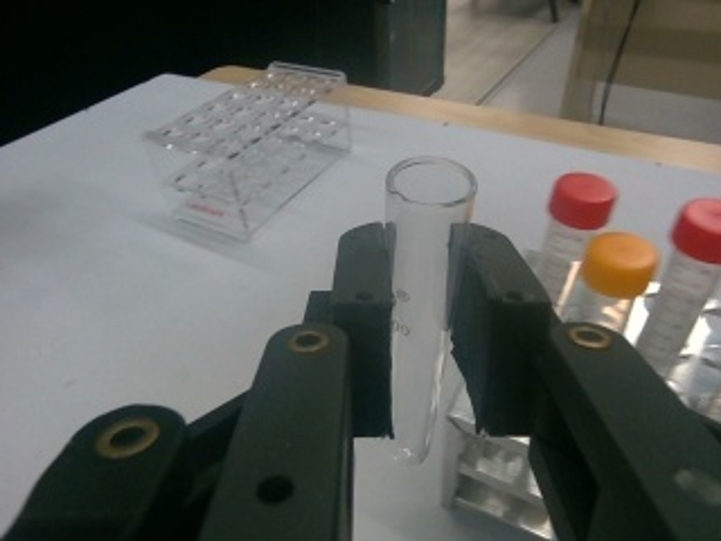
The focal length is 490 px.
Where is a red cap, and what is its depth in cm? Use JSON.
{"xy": [582, 194], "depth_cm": 16.2}
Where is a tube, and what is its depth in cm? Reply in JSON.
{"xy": [422, 341], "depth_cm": 9.5}
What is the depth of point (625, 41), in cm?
136.1
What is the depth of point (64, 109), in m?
0.99
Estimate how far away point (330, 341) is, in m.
0.07
